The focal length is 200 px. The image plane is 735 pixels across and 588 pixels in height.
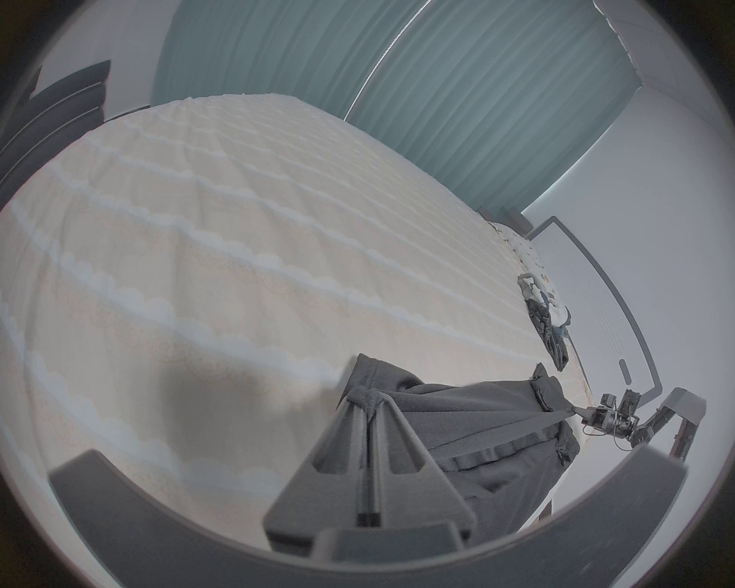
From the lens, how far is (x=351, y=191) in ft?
1.07

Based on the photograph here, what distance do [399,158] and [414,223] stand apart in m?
0.71

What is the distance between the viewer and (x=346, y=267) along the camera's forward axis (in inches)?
8.36

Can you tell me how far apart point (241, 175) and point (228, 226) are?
0.10 m

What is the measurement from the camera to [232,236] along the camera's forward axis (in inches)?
6.07

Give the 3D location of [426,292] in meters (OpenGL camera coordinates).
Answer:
(0.082, 0.002, -0.270)

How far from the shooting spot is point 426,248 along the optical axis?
1.163 feet

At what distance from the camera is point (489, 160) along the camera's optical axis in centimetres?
123.5

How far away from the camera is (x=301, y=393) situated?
4.76 inches

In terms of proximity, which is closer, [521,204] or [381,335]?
[381,335]

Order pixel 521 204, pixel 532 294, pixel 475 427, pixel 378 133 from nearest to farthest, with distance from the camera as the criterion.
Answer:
pixel 475 427 → pixel 532 294 → pixel 378 133 → pixel 521 204

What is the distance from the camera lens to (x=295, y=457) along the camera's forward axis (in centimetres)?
9.5

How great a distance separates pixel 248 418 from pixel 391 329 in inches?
5.72

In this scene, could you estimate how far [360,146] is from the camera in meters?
0.58

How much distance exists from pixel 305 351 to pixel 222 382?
0.197ft

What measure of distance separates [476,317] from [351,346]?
25.4cm

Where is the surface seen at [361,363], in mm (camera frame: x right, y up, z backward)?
(-4, -55, -152)

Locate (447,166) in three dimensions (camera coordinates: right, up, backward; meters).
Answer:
(0.622, 0.985, -1.312)

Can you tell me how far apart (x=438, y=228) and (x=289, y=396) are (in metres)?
0.48

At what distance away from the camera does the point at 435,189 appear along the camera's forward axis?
2.686ft

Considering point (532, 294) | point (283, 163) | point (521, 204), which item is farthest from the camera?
point (521, 204)

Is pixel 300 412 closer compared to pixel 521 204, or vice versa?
pixel 300 412
